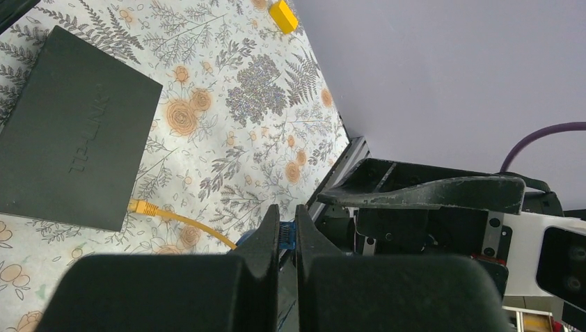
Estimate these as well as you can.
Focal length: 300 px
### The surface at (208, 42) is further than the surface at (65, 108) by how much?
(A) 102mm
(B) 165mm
B

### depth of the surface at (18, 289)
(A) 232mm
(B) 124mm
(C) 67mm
A

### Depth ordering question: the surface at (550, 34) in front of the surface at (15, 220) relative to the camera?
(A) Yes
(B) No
B

